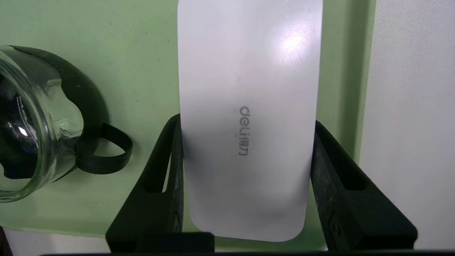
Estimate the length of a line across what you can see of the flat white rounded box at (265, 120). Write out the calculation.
Physical span ≈ 5.8 cm
Edges: (181, 120), (315, 120)
Span in pixels = 315 − 181 = 134 px
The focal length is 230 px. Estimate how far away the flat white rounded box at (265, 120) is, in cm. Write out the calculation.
Distance from the camera = focal length × physical span / span in pixels = 230 × 5.8 / 134 = 10.0 cm
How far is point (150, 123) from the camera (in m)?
0.14
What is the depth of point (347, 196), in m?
0.07
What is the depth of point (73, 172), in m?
0.16
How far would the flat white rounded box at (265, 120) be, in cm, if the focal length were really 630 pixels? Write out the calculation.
Distance from the camera = focal length × physical span / span in pixels = 630 × 5.8 / 134 = 27.3 cm
